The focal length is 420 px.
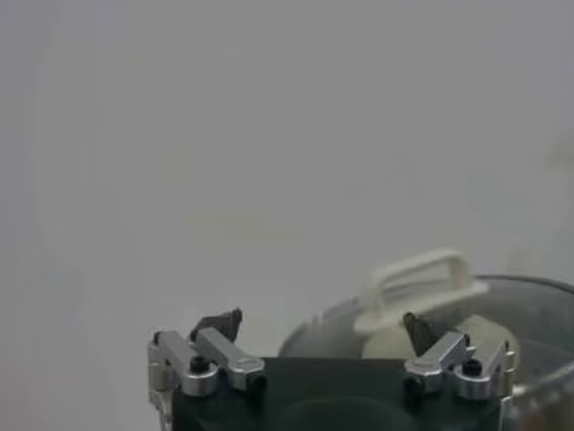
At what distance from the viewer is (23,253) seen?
27.57 inches

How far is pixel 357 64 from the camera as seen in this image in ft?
2.35

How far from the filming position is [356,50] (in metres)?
0.71

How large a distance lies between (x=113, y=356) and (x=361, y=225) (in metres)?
0.49

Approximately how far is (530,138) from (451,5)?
27.9cm

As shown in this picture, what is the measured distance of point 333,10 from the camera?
0.71 metres

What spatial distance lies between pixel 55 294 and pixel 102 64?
1.272 ft

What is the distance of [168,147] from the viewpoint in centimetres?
70.4

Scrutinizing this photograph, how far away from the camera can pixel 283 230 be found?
732mm

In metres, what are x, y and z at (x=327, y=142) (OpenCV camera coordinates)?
(0.071, -0.127, 0.724)

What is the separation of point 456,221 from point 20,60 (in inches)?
30.69

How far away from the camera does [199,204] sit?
716 mm

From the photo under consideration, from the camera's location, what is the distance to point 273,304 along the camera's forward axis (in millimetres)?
743

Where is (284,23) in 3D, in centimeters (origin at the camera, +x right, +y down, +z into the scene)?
(-0.3, -32.3, 70.3)

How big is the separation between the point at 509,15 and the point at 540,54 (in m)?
0.09

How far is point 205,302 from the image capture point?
73.2 centimetres

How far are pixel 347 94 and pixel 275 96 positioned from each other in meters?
0.12

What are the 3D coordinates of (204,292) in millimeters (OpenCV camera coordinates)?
(-144, 134, 731)
